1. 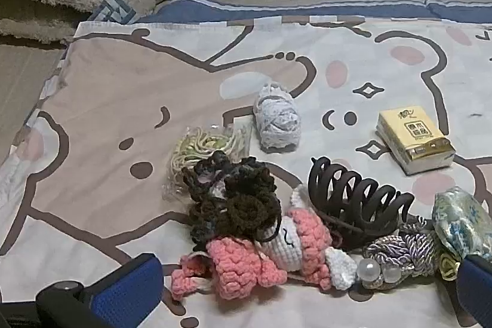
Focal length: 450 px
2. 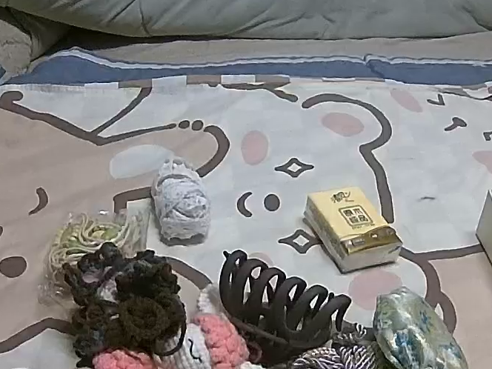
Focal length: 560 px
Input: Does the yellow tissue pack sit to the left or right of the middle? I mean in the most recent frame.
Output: right
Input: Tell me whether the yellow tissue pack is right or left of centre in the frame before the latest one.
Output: right
